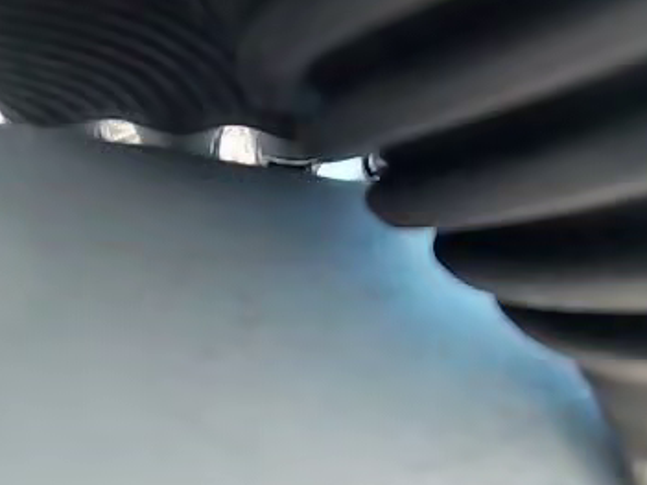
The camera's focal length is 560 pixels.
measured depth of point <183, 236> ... 0.08 metres
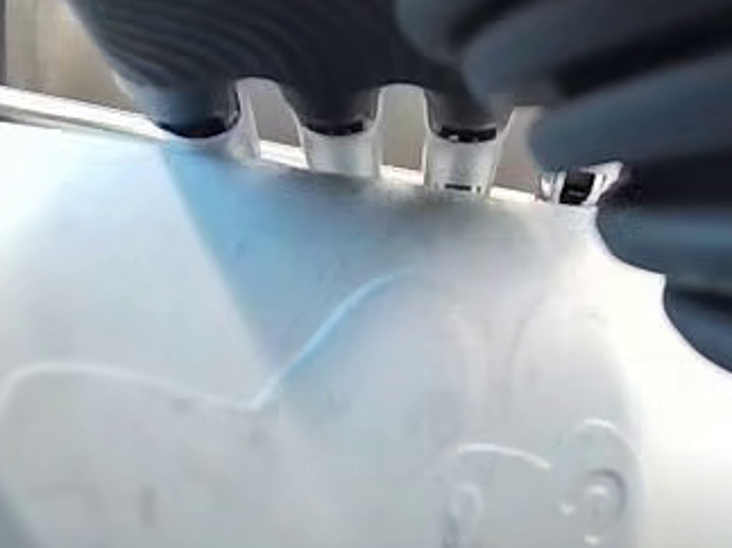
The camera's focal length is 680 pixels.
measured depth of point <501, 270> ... 0.09 metres
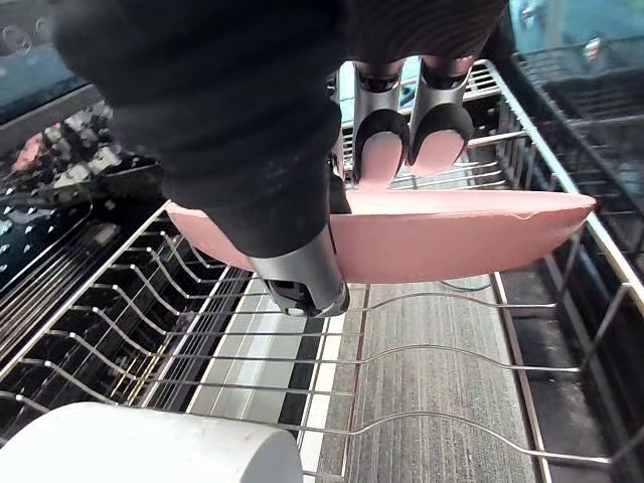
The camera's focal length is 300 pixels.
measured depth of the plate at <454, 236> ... 0.09 metres
